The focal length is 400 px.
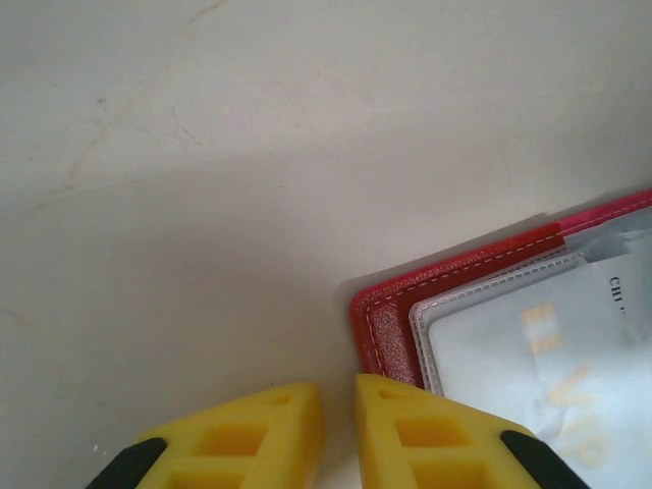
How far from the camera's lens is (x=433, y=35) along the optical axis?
8.9 centimetres

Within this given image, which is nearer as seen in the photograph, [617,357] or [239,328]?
[239,328]

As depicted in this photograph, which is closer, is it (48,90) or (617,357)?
(48,90)

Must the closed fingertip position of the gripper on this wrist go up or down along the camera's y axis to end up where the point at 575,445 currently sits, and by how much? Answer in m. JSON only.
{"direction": "down", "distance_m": 0.020}

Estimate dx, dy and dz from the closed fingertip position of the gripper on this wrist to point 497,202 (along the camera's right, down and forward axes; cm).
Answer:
(4.0, -4.5, 0.4)

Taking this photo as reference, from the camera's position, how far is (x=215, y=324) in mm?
83

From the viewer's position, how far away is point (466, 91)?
0.304ft

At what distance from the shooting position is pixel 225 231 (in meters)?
0.081

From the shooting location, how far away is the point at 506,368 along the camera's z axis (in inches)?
3.93

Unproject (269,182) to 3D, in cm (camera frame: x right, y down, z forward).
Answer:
(-1.2, -1.3, 8.3)

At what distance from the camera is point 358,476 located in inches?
3.74

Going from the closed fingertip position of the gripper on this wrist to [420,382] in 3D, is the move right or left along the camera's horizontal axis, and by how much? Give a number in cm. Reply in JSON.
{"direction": "right", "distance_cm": 2.0}

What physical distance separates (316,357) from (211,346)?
0.023 metres

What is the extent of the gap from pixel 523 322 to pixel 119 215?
96mm

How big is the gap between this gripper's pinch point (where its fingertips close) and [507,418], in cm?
4.5

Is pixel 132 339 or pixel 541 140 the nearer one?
pixel 132 339

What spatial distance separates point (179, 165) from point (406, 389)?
63 mm

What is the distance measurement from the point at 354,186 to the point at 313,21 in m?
0.035

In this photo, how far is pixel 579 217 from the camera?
0.104 metres

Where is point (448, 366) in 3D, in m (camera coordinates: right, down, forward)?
(0.029, 0.029, 0.095)

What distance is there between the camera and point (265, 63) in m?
0.080

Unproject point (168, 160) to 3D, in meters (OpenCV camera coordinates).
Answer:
(-0.031, -0.016, 0.077)

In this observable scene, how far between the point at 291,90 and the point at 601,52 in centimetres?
8.2

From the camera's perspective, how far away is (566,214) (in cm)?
10.4
